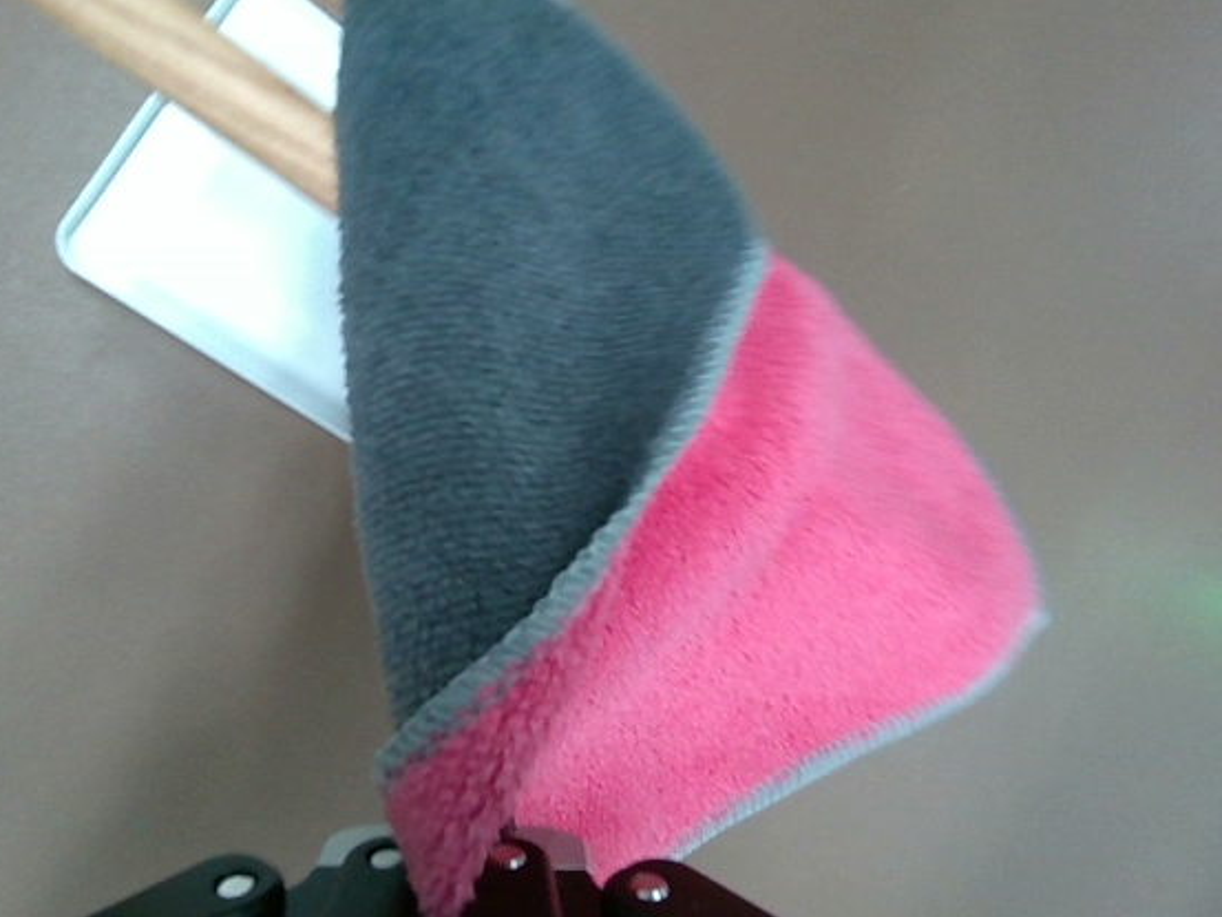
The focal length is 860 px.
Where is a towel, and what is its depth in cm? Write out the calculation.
Position in the image: (690, 571)
Edges: (342, 39), (757, 807)
Size in the image = √((757 − 342)² + (807 − 39)²) = 873 px
Actual size ≈ 17.5 cm
Depth = focal length × actual size ÷ size in the image = 860 × 17.5 ÷ 873 = 17.2 cm
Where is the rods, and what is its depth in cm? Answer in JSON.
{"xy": [171, 51], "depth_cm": 13.0}
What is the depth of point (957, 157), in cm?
35.0
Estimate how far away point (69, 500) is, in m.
0.248
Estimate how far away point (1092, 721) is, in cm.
40.9
